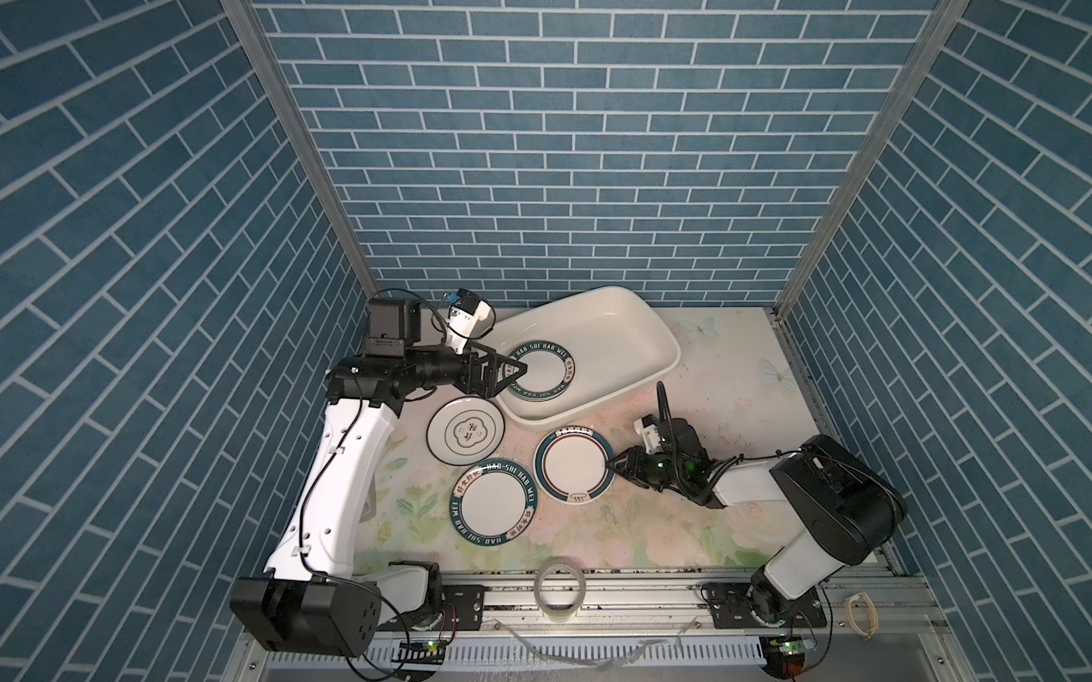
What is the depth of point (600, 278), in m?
1.19
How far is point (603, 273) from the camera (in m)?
1.17
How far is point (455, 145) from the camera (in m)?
0.90
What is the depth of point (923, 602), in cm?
78.1
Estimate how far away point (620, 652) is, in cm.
71.5
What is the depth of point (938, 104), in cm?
75.9
